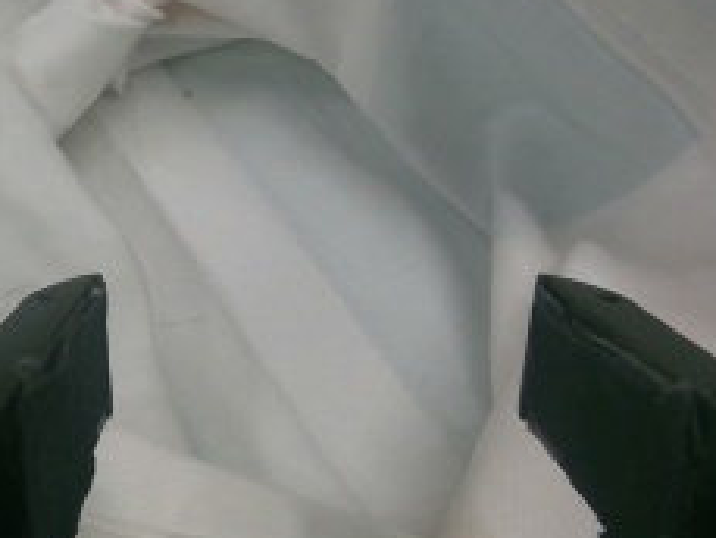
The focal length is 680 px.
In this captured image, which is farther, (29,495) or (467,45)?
(467,45)

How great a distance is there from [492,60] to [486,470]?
12.3cm

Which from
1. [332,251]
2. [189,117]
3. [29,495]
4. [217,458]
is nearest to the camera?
[29,495]

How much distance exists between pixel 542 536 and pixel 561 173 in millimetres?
113

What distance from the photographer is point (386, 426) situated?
0.697 feet

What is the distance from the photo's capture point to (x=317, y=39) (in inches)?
9.87

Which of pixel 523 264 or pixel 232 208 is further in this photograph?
pixel 232 208

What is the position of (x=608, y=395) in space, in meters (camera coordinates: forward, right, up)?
(0.085, 0.029, -0.015)

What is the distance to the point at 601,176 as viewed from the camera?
21.3 centimetres

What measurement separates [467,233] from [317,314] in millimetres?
62

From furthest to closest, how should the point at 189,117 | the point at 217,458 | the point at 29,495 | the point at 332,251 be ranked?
the point at 189,117 → the point at 332,251 → the point at 217,458 → the point at 29,495

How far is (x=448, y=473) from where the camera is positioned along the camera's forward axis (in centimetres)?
20.7

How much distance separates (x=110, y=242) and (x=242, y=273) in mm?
58

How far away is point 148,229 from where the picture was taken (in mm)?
242

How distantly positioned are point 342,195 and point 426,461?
0.102 metres

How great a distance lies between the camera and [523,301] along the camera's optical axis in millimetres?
211

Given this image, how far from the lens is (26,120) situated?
0.680 ft

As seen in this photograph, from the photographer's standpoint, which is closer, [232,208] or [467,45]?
[467,45]

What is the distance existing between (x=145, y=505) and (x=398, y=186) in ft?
0.523

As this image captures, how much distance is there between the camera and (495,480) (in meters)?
0.164

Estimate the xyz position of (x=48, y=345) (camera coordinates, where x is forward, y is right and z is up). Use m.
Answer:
(0.076, -0.037, -0.009)

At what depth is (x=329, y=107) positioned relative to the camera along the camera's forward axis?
0.279 metres

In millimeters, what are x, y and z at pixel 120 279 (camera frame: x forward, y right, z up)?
(183, -67, -3)
